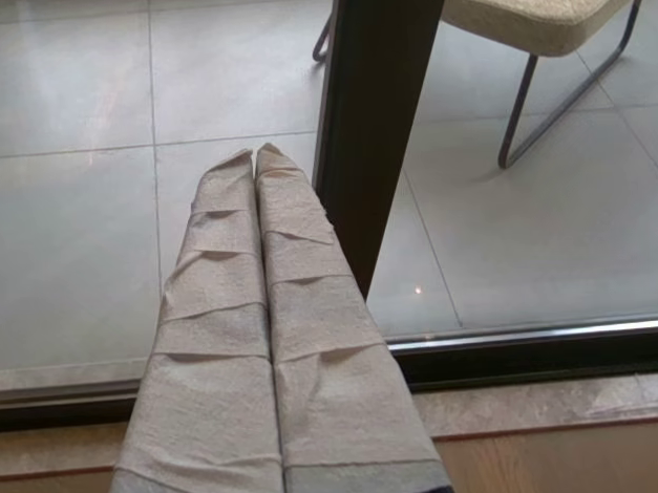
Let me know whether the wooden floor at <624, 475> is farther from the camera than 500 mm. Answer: Yes
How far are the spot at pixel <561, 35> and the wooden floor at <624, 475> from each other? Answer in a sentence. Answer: The 3D distance between the spot at pixel <561, 35> and the wooden floor at <624, 475> comes to 709 mm.
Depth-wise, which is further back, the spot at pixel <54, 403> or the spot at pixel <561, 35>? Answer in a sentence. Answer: Comparing the spot at pixel <54, 403> with the spot at pixel <561, 35>, the object at greater depth is the spot at pixel <561, 35>.
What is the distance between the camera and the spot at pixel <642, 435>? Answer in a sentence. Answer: From the viewpoint of this photo, the spot at pixel <642, 435> is 1190 mm away.
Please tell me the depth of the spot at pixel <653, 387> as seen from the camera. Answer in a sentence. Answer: The camera sees the spot at pixel <653, 387> at a depth of 1238 mm.
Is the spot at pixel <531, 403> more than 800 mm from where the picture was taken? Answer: Yes
